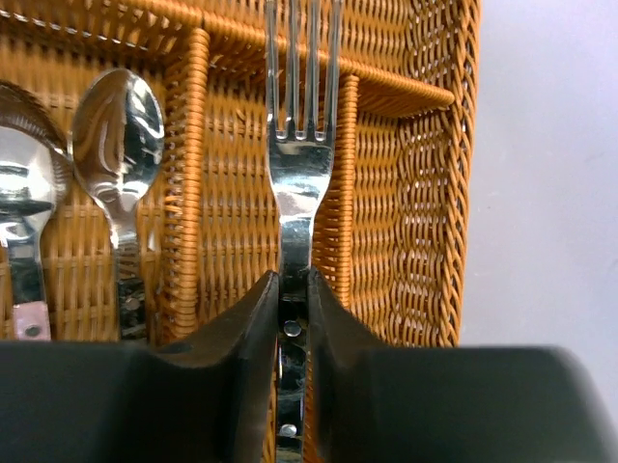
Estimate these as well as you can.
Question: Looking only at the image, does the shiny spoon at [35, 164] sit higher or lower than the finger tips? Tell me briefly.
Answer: In the image, the shiny spoon at [35, 164] appears higher than the finger tips.

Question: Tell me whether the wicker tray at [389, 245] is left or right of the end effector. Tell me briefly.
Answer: My answer: right.

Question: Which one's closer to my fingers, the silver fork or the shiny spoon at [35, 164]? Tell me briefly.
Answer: The silver fork.

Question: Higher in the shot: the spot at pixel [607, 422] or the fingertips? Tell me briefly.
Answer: The fingertips are higher in the shot.

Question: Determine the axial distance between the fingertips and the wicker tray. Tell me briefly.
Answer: Roughly 10.3 centimetres.

